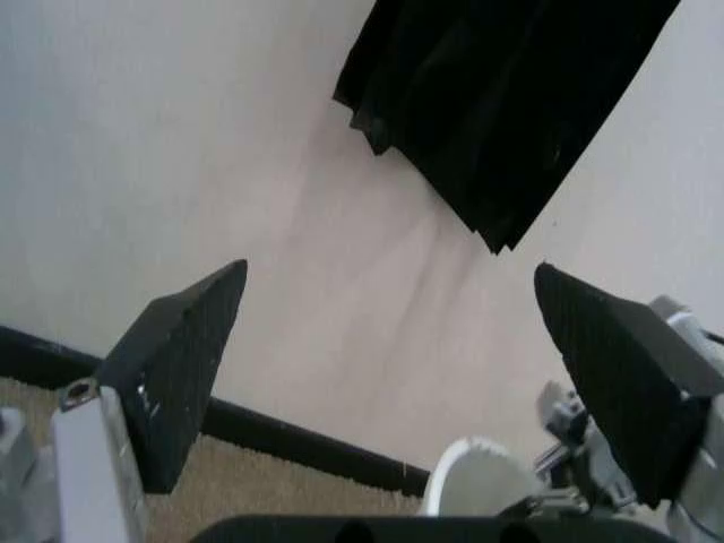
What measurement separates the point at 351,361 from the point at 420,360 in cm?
10.9

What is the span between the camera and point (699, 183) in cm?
52.0

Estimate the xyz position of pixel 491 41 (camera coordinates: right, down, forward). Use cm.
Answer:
(12.7, -17.0, 35.3)

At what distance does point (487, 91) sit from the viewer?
1.245 feet

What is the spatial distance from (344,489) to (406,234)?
1.149 ft

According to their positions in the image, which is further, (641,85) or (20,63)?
(641,85)

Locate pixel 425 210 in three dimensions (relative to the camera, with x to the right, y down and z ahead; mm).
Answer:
(83, -60, 463)

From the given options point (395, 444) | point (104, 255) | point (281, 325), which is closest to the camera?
point (104, 255)

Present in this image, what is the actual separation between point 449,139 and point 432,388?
31.5 cm

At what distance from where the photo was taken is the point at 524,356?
23.89 inches

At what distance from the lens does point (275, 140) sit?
1.271ft

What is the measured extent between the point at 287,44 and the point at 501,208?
0.275 meters

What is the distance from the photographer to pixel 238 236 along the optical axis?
16.68 inches

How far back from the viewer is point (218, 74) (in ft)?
1.148

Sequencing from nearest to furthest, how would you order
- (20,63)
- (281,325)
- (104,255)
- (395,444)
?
(20,63), (104,255), (281,325), (395,444)

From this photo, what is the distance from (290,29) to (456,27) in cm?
15.5

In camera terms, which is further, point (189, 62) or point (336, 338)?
point (336, 338)

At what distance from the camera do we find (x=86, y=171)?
1.187 ft

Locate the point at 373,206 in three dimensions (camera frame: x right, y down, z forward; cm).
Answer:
(1.6, -6.2, 44.5)

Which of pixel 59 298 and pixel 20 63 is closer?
pixel 20 63

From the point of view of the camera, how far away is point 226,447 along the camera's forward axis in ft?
1.776

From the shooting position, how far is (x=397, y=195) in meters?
0.446

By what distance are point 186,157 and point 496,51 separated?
1.060ft
